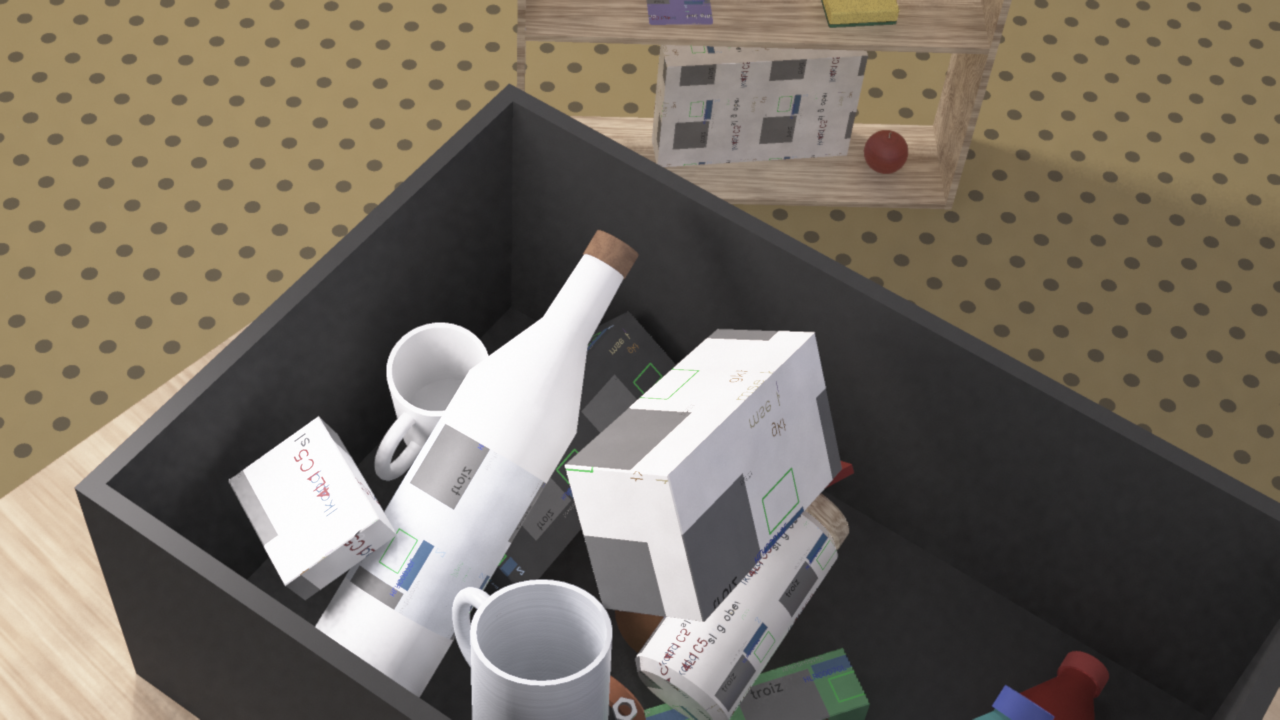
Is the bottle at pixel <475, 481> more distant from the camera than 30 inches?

yes

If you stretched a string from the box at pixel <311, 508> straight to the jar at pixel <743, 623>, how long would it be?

That's roughly 10.4 inches.

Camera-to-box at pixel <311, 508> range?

Its depth is about 43.3 inches.

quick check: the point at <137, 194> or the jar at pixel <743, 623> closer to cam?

That's the jar at pixel <743, 623>.

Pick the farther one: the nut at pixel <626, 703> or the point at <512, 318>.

Looks like the point at <512, 318>.

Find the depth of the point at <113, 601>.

Looks like 44.5 inches.

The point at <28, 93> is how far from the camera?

109.6 inches.

